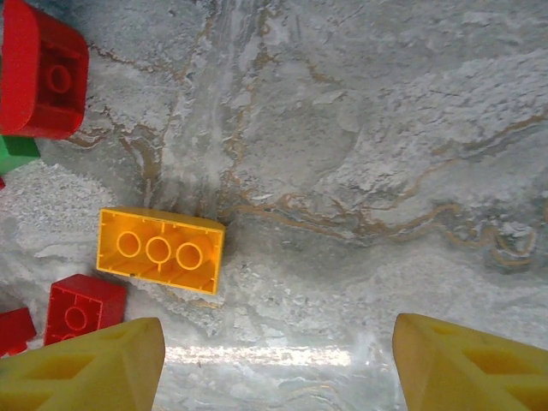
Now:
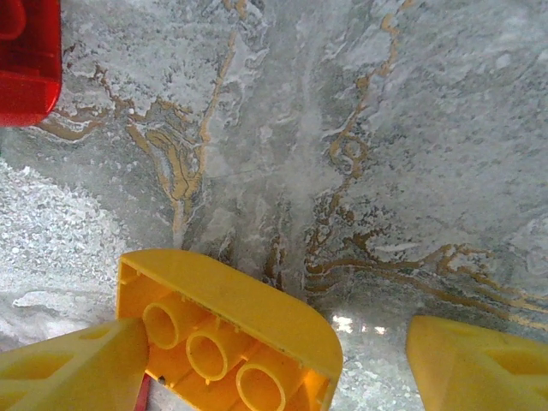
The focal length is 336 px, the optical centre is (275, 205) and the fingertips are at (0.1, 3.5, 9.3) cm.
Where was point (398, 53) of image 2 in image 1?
[254, 101]
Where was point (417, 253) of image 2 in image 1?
[272, 199]
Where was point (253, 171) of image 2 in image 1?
[188, 160]
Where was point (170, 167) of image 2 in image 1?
[144, 160]
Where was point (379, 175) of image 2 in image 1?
[250, 159]
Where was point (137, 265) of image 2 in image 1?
[113, 211]
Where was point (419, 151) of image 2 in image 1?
[267, 146]
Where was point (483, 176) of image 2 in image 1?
[297, 157]
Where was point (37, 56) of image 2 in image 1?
[73, 101]
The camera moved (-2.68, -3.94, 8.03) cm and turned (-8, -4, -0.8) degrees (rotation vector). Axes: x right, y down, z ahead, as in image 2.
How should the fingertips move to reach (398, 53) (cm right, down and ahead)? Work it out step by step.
In image 1: (254, 101)
Lens distortion: small
Corrected for the turn = (254, 101) rotated by (8, 4, 0.8) degrees = (279, 47)
Parallax in x = 279 - 398 = -119 px
Pixels from centre = 279 - 275 = 4 px
Depth = (focal length * move right - pixels from centre * move ahead) / parallax = (336 * (-2.68) - 4 * 8.03) / (-119) = (-900.48 - 32.12) / (-119) = -932.6 / (-119) = 7.8 cm
Right of the camera = (x - centre x) * depth / focal length = (398 - 275) * 7.8 / 336 = 2.9 cm
Down from the camera = (y - centre y) * depth / focal length = (53 - 205) * 7.8 / 336 = -3.5 cm
Offset = (right, down, depth) - fingertips = (2.9, -3.5, 7.8) - (0.1, 3.5, 9.3) = (2.8, -7.0, -1.5) cm
Is that point where the fingertips would close? no
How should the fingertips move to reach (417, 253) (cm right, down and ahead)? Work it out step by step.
In image 1: (272, 199)
Lens distortion: small
Corrected for the turn = (272, 199) rotated by (8, 4, 0.8) degrees = (296, 152)
Parallax in x = 296 - 417 = -121 px
Pixels from centre = 296 - 275 = 21 px
Depth = (focal length * move right - pixels from centre * move ahead) / parallax = (336 * (-2.68) - 21 * 8.03) / (-121) = (-900.48 - 168.63) / (-121) = -1069.11 / (-121) = 8.8 cm
Right of the camera = (x - centre x) * depth / focal length = (417 - 275) * 8.8 / 336 = 3.7 cm
Down from the camera = (y - centre y) * depth / focal length = (253 - 205) * 8.8 / 336 = 1.3 cm
Offset = (right, down, depth) - fingertips = (3.7, 1.3, 8.8) - (0.1, 3.5, 9.3) = (3.6, -2.2, -0.5) cm
Is that point where the fingertips would close? no
